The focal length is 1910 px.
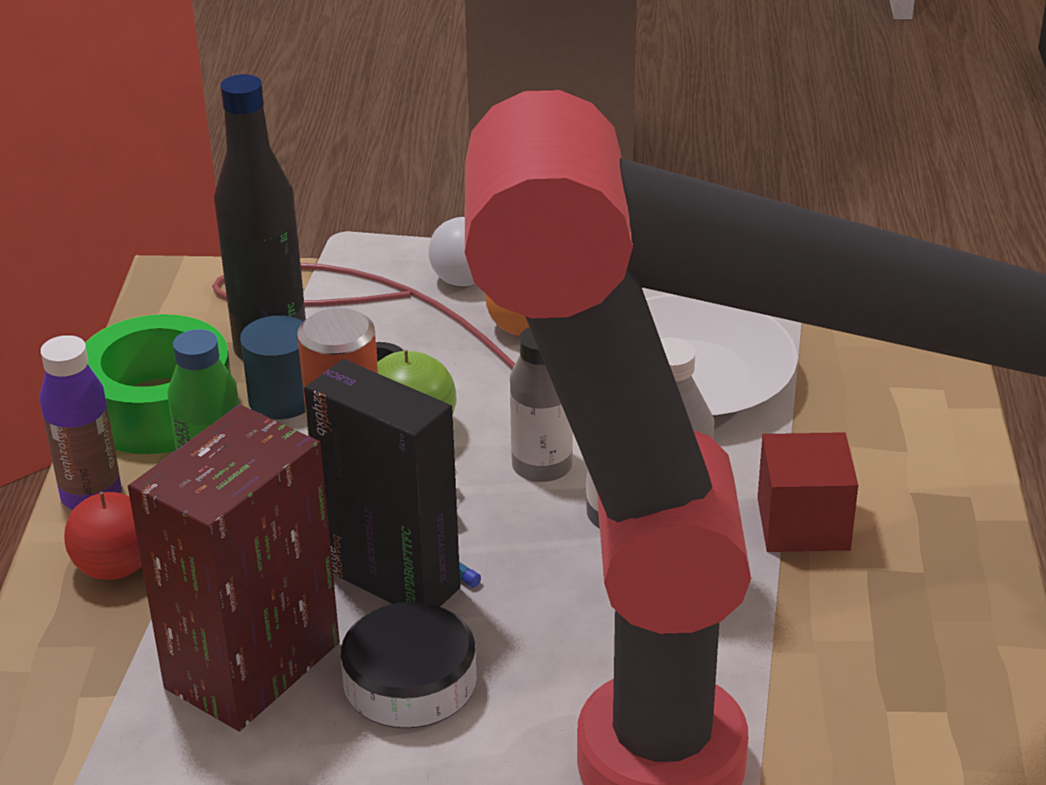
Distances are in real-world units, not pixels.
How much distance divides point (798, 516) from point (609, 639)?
0.159m

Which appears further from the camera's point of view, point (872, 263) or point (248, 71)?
point (248, 71)

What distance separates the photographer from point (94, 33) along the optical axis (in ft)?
7.906

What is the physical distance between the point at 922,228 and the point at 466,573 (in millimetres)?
2051

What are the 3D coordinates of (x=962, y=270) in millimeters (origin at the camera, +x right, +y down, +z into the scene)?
(245, -68, 1062)

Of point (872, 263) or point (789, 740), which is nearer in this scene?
point (872, 263)

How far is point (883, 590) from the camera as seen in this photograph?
1.285 m

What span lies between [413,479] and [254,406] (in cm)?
28.9

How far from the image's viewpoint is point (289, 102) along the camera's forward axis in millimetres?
3561

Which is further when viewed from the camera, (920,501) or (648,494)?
(920,501)

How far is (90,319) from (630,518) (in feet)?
5.721

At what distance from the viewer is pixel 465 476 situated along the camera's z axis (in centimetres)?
138.7

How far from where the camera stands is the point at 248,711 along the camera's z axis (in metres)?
1.188

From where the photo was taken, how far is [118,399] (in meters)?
1.389

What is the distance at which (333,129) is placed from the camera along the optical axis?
3.475 meters

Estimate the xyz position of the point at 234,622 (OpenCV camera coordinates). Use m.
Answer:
(-0.172, 0.138, 1.142)

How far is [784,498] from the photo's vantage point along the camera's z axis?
1288 millimetres
